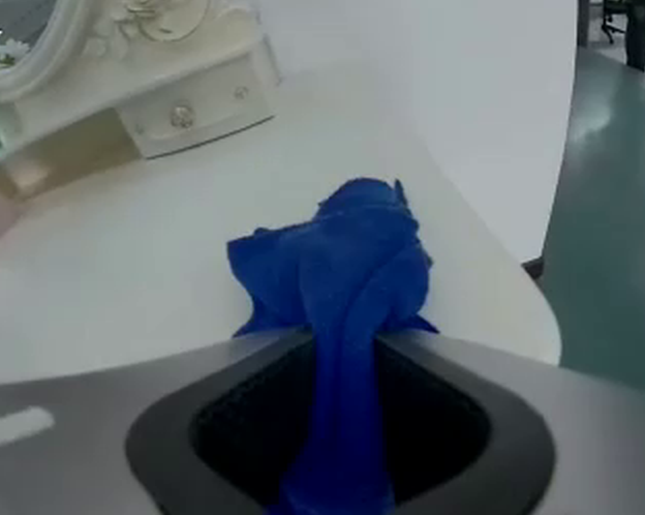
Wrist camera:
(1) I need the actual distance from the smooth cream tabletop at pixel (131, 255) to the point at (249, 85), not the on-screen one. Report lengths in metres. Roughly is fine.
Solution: Roughly 0.20 metres.
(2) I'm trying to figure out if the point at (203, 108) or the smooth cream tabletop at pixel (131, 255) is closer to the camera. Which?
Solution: The smooth cream tabletop at pixel (131, 255).
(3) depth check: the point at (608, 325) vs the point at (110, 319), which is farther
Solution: The point at (608, 325).
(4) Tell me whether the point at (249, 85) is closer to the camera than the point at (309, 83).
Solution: Yes.
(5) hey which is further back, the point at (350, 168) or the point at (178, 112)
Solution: The point at (178, 112).
